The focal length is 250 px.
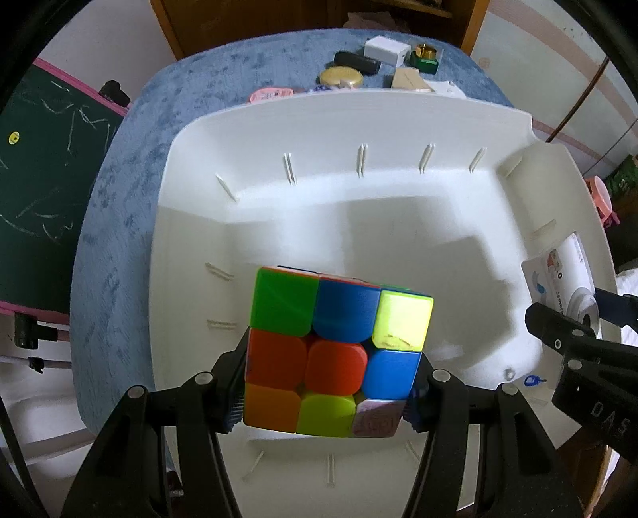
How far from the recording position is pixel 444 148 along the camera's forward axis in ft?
0.544

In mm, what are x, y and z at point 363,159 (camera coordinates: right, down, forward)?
(34, -83, 176)

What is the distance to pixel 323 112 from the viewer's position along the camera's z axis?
129 mm

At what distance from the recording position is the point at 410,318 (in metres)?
0.068

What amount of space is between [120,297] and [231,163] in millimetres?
162

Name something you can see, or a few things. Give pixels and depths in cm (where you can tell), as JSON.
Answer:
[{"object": "chalkboard", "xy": [36, 167]}, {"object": "large white bin", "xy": [359, 120], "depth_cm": 13.8}, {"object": "blue-covered table", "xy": [223, 76], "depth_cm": 25.5}, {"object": "multicoloured puzzle cube", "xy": [335, 351], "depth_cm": 6.7}]

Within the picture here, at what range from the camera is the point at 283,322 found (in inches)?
2.64

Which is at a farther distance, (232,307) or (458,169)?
(458,169)

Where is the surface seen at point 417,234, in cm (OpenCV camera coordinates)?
(7.5, -2.5, 17.8)

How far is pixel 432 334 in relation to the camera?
6.19 inches

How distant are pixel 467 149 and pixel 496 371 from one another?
18.7 centimetres

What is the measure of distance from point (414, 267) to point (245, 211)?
13.8cm

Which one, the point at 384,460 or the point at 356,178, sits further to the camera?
the point at 356,178

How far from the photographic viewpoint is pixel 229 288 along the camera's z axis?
17.0cm

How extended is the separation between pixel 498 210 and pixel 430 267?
0.100 metres

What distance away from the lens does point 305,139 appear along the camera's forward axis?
15.0cm

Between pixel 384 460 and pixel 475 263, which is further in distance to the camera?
pixel 475 263

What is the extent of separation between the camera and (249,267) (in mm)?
176
